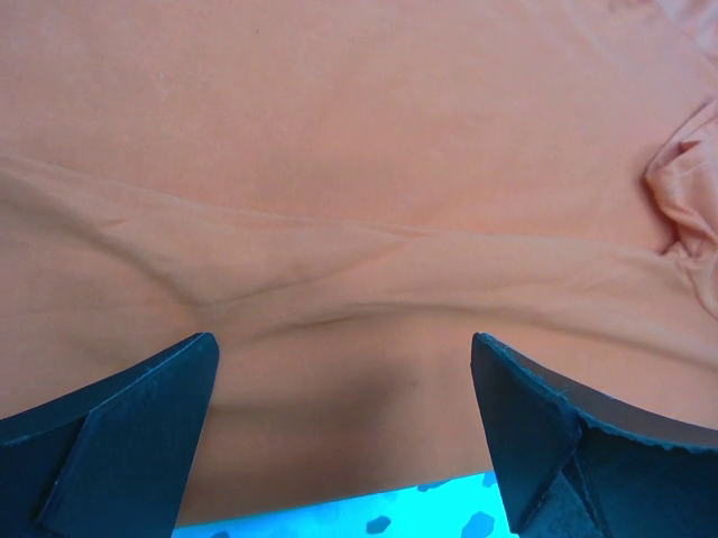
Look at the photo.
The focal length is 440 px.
Measure how far the surface at (212, 186) and the surface at (398, 520) are from each other. (Unit: m) ~0.149 meters.
How far away from the viewer does the surface at (2, 323) sit? (Unit: m) ~0.131 meters.
Work out how far the surface at (27, 136) is from the camera's viewpoint. (Unit: m) ~0.142 meters.
Compute the depth of the surface at (627, 141) in camera coordinates. (Unit: m) ~0.279 meters.
Distance, the surface at (393, 441) to the surface at (2, 323)? (Unit: m) ~0.140 meters.
Find the depth of the surface at (398, 520). (Unit: m) ~0.172 meters.
What's the camera's distance to the surface at (212, 186)? (Unit: m) ~0.164 meters.
Nearer to camera: the surface at (94, 148), or the surface at (393, 441)? The surface at (94, 148).
